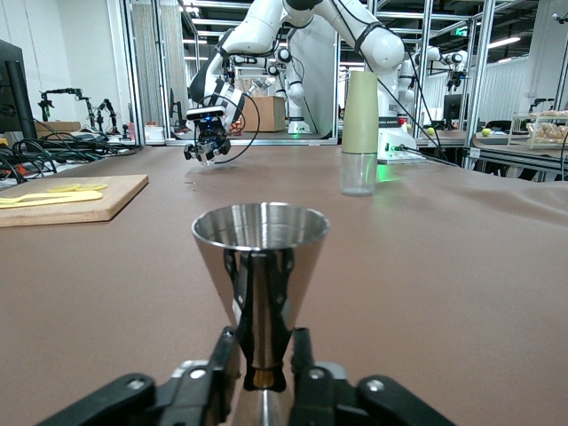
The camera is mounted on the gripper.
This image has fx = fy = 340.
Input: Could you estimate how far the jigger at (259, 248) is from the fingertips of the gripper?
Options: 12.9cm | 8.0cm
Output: 8.0cm
